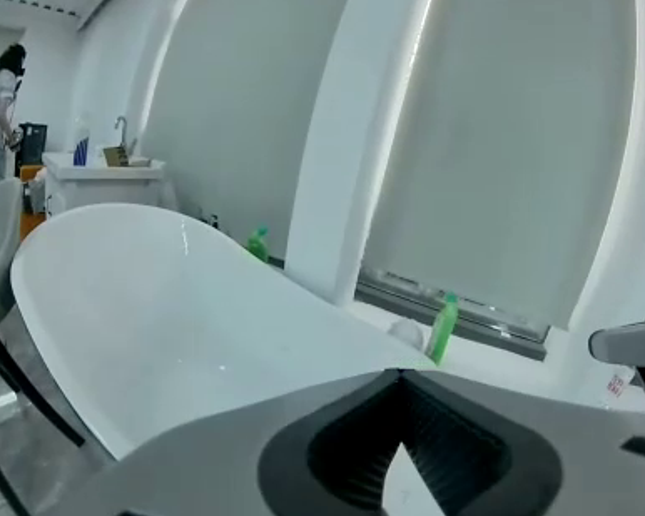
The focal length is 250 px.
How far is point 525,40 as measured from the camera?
0.47 metres

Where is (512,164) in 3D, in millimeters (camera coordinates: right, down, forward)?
(561, -292, 592)

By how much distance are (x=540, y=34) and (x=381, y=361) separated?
45.84 inches

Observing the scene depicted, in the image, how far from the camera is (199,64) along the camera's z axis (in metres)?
1.23

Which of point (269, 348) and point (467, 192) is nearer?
point (467, 192)

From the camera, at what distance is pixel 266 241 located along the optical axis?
1152mm

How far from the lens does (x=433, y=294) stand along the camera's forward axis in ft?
3.17

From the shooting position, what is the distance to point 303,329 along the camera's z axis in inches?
31.37

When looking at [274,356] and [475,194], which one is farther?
[274,356]

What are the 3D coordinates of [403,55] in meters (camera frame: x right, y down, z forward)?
(0.220, -0.650, 0.640)

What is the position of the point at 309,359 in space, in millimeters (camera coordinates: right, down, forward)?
(-49, 323, 793)

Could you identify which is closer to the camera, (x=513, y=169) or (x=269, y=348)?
(x=513, y=169)

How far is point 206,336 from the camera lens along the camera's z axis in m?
0.97

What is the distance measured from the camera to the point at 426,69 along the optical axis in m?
0.67

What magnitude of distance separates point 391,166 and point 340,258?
0.36 metres

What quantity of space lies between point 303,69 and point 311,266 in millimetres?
798

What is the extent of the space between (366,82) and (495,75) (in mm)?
422

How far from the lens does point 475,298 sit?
28.61 inches

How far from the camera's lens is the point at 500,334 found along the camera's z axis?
79.4cm

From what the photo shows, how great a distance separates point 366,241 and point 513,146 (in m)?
0.59

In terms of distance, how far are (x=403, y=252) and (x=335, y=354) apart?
0.40 meters
